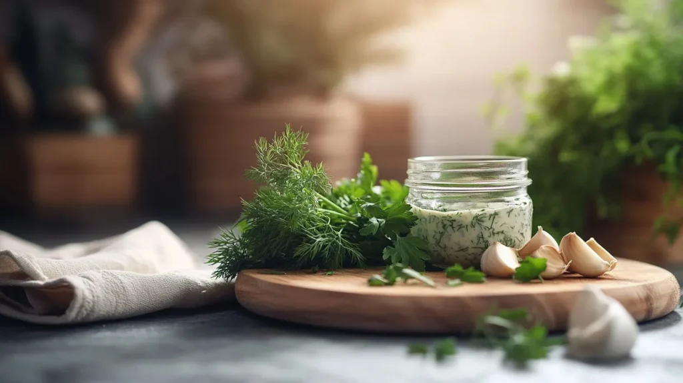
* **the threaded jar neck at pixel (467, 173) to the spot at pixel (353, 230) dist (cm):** 8.4
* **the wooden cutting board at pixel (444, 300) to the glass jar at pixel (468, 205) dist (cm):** 10.5
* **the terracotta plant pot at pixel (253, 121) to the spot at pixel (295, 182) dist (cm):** 62.6
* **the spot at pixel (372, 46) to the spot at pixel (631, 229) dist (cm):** 56.8
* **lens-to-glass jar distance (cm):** 70.2
